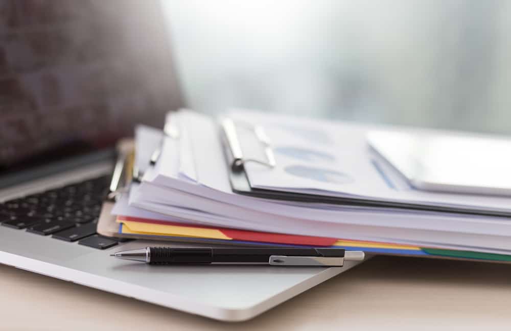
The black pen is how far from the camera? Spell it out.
Fifty-one centimetres.

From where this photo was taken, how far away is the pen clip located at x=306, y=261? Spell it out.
Fifty-one centimetres.

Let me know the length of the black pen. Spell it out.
Fifteen centimetres.

